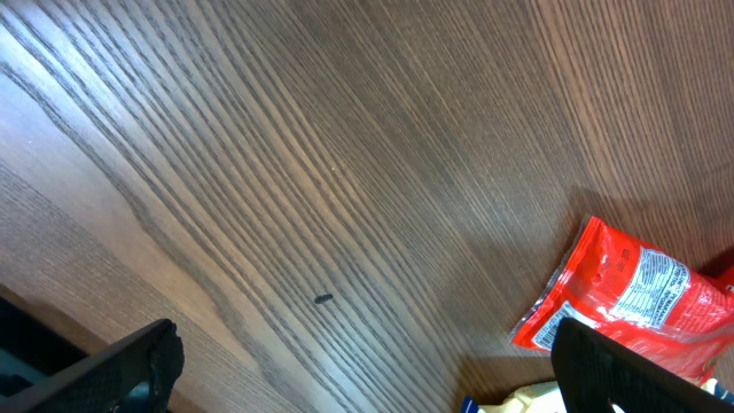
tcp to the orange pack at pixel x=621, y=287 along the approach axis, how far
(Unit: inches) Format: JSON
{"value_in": 5}

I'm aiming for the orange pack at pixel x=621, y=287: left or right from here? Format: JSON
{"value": "right"}

